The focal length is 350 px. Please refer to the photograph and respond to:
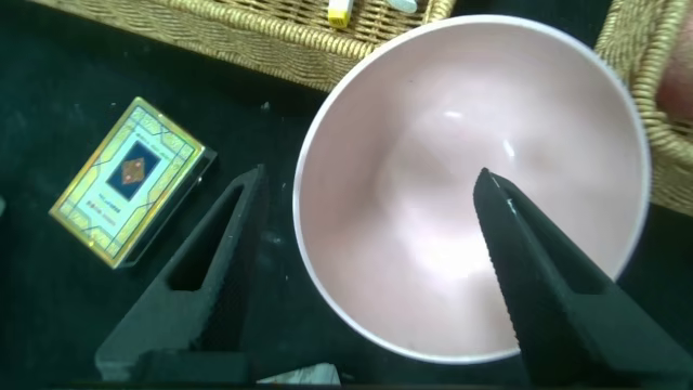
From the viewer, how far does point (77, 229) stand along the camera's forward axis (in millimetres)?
226

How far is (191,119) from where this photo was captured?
0.24 meters

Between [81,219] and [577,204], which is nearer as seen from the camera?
[577,204]

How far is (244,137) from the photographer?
0.788 ft

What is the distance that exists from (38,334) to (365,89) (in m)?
0.28

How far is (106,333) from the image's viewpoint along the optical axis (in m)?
0.23

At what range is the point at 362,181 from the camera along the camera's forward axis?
179mm

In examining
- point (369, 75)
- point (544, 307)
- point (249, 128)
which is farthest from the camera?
point (249, 128)

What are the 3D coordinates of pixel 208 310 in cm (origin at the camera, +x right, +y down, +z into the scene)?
(-2.8, 2.3, 7.3)

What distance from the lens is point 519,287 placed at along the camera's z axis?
0.313ft

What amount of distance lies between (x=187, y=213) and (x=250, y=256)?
15.8cm

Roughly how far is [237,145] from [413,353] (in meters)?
0.17

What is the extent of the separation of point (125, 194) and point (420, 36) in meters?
0.20

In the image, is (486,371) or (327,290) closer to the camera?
(327,290)

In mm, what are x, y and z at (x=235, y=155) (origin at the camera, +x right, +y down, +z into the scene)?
(-74, -29, 240)

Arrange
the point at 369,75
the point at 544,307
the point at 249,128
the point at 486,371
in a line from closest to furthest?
the point at 544,307 < the point at 369,75 < the point at 486,371 < the point at 249,128

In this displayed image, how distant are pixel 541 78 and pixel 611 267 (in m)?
0.09

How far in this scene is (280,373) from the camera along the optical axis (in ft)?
0.73

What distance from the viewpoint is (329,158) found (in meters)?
0.16

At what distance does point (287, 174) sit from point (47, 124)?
0.19 m

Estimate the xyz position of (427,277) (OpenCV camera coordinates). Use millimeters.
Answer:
(43, 41, 182)

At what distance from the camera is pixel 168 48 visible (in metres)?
0.25

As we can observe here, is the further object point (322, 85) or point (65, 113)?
point (65, 113)
